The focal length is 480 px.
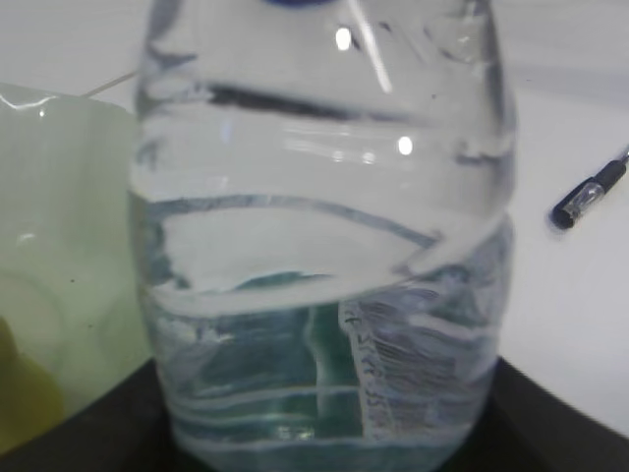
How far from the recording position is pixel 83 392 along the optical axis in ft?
0.549

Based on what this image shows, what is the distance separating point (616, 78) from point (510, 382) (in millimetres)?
372

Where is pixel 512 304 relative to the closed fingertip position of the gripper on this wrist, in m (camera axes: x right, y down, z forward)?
(0.081, 0.004, 0.086)

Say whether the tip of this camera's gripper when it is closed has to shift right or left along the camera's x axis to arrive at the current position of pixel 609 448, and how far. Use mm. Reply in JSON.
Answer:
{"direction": "right", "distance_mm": 37}

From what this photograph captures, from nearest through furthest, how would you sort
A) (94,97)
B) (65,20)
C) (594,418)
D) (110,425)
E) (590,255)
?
(110,425), (594,418), (590,255), (94,97), (65,20)

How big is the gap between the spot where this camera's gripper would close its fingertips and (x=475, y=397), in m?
0.046

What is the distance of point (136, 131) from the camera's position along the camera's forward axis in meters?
0.201

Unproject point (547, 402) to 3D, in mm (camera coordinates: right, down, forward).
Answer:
(38, 29, 79)

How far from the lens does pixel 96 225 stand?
0.697ft

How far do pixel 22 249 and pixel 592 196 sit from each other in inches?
10.80

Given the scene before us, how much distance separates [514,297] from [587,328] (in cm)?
2.9

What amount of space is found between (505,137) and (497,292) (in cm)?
13.5

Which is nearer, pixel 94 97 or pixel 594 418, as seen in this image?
pixel 594 418

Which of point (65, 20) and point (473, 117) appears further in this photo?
point (65, 20)

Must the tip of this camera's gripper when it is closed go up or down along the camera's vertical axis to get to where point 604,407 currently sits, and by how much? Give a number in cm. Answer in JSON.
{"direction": "down", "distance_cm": 3.4}

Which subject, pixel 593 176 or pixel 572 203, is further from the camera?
pixel 593 176

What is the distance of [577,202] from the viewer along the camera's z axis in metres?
0.248

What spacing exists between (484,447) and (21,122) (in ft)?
0.731

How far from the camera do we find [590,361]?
186mm

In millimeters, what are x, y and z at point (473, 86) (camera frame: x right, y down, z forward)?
(118, -100, 362)

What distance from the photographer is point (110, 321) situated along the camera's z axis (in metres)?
0.189

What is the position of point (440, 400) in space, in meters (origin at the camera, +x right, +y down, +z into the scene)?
(0.026, 0.037, 0.100)

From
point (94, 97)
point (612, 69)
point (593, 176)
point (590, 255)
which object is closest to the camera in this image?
point (590, 255)

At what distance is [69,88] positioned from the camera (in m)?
0.336

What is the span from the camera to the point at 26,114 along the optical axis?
8.46 inches

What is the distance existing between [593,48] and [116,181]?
1.317 ft

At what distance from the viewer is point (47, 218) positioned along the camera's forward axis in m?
0.217
